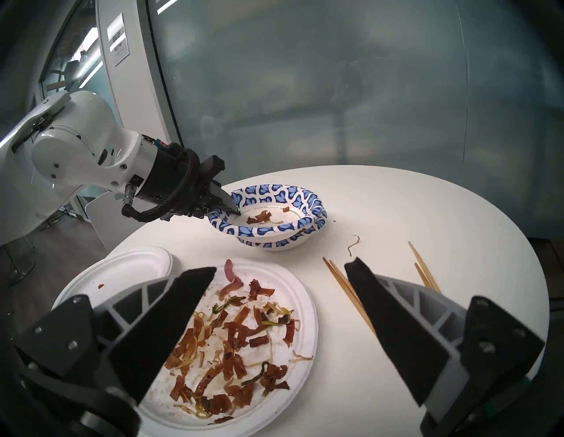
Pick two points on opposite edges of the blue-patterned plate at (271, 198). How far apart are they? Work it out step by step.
True size ≈ 17.8 cm
Opposite edges: (209, 220), (324, 207)
Size in the image = √((324 - 209)² + (220 - 207)²) = 116 px
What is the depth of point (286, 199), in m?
0.42
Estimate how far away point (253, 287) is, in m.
0.31
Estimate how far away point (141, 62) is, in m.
0.99
